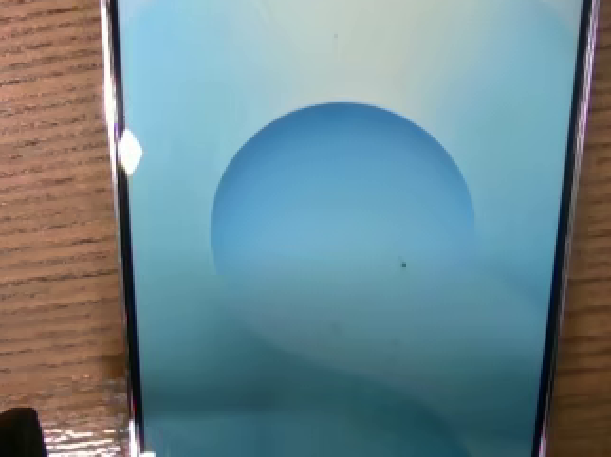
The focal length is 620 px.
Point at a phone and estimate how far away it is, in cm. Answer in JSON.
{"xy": [351, 50], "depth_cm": 9.0}
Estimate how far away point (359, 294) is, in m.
0.100
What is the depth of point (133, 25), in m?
0.089
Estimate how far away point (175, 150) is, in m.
0.094
